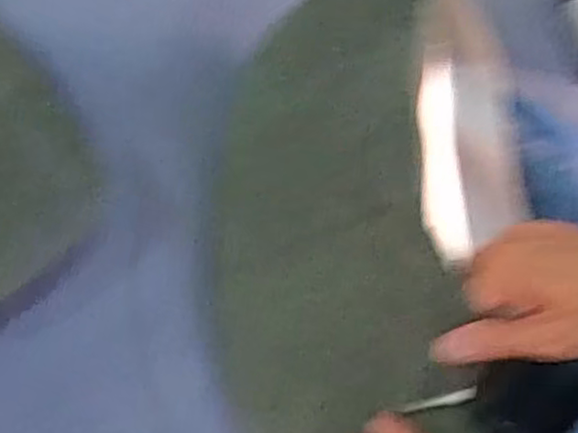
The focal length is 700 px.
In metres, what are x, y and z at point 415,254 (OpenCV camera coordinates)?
(0.079, 0.023, 0.448)

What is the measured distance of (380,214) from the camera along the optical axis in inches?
18.74

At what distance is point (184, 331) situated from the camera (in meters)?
0.573

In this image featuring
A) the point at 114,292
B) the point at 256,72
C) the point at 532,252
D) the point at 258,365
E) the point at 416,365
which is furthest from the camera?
the point at 256,72

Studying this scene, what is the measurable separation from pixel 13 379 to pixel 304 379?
0.778 feet

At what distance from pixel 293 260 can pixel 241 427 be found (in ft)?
0.435

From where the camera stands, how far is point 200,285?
0.592 m

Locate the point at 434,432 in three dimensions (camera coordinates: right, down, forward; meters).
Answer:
(0.088, 0.132, 0.439)

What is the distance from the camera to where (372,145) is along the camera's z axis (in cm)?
50.1

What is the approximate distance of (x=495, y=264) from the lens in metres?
0.412

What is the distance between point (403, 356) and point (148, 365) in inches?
8.75

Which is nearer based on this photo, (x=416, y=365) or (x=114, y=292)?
(x=416, y=365)

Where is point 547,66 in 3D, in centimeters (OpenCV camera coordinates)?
(27.0, -15.8, 74.1)

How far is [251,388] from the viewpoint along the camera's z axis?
0.529m

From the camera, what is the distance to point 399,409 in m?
0.453

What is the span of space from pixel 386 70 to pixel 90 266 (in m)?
0.293

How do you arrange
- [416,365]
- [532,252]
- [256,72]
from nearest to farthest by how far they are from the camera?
[532,252] < [416,365] < [256,72]

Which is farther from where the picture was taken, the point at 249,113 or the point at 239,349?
the point at 249,113

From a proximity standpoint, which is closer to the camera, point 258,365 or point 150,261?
point 258,365

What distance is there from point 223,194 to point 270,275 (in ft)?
0.365

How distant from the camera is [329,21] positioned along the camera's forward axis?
23.43 inches

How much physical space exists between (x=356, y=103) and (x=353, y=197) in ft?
0.255

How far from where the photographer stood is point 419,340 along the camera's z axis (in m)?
0.446
